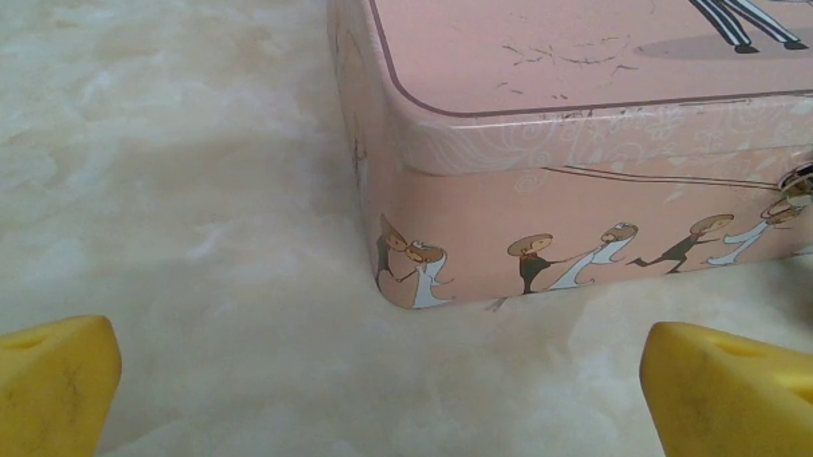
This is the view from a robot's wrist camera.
lateral gap from the gripper to the tiny brass-coloured padlock	0.119 m to the right
pre-approach gripper alignment for the pink tin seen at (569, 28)	0.048 m to the right, 0.042 m up
lens-to-tiny brass-coloured padlock distance	0.149 m
